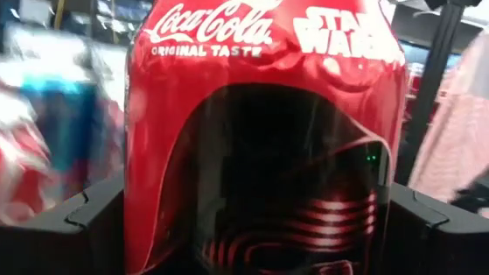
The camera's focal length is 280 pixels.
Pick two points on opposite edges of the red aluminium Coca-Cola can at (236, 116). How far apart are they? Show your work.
Real span ≈ 6.3 cm
Opposite edges: (127, 116), (402, 117)
Span in pixels = √((402 − 127)² + (117 − 116)²) = 275 px
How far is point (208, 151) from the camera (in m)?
0.057
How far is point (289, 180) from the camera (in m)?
0.057
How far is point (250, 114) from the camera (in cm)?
5.6
